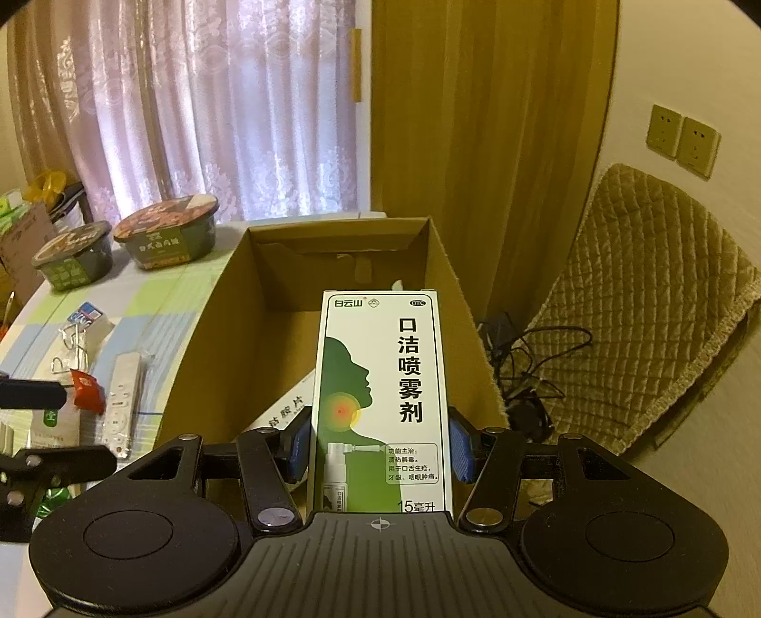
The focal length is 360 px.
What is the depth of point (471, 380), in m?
0.250
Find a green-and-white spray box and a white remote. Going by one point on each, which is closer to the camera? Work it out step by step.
Green-and-white spray box: pixel (381, 400), depth ≈ 13.1 cm
White remote: pixel (121, 395), depth ≈ 33.3 cm
Compare the depths: 13.1 < 33.3
Closer to the camera: green-and-white spray box
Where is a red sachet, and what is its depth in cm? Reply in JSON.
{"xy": [86, 390], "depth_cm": 31.5}
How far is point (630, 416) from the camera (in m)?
0.473
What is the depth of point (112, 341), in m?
0.418
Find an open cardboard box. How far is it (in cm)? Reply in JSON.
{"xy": [209, 342], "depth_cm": 27.4}
